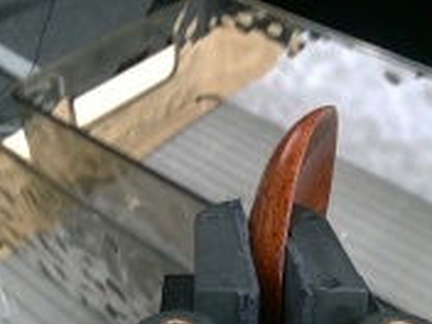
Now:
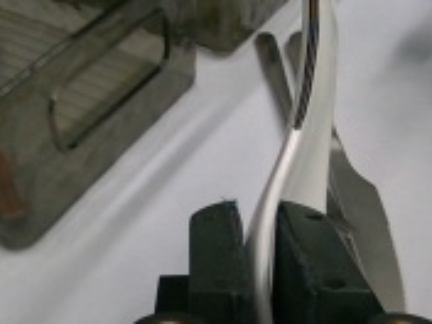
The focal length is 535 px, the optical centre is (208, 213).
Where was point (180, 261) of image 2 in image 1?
out of view
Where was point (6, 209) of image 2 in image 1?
out of view
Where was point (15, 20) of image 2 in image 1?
out of view
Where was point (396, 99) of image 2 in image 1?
out of view
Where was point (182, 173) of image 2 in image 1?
out of view
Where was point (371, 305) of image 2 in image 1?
on the gripper
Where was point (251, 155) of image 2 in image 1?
out of view
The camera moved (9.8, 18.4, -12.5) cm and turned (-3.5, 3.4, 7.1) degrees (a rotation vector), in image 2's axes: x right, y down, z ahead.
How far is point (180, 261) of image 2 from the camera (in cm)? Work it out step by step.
In image 1: out of view, so can't triangulate
Estimated depth: about 23.1 cm
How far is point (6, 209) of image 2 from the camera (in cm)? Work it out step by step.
In image 1: out of view, so can't triangulate
Estimated depth: about 21.3 cm
